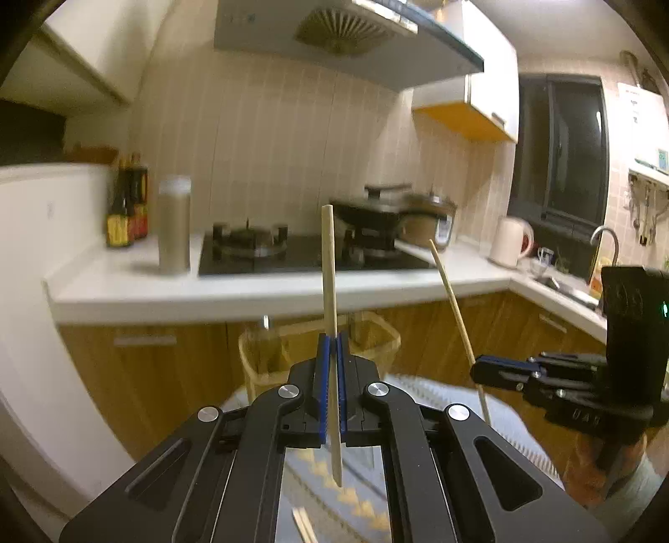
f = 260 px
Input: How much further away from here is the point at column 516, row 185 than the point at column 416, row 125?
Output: 22.8cm behind.
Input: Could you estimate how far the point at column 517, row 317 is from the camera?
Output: About 87.2cm from the camera.
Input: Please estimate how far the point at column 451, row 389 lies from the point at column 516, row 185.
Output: roughly 159.9cm
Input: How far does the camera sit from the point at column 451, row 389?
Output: Approximately 42.0cm.
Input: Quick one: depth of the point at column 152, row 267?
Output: That's 47.9cm.
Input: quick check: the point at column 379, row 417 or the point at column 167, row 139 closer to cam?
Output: Pretty sure it's the point at column 379, row 417.
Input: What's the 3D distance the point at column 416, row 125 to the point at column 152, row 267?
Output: Somewhere around 129.7cm.
